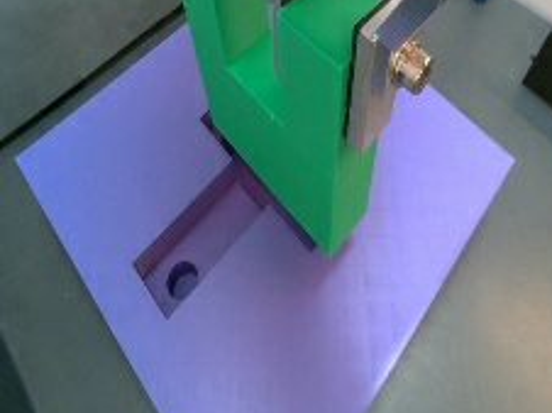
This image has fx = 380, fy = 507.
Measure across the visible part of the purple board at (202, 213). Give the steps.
Physical size ≈ 24.1 cm
Edges: (57, 127), (409, 338)
Size in pixels = sqrt((409 - 57)^2 + (338 - 127)^2) = 410 px
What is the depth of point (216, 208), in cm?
25.5
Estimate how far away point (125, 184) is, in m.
0.236
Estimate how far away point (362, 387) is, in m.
0.193
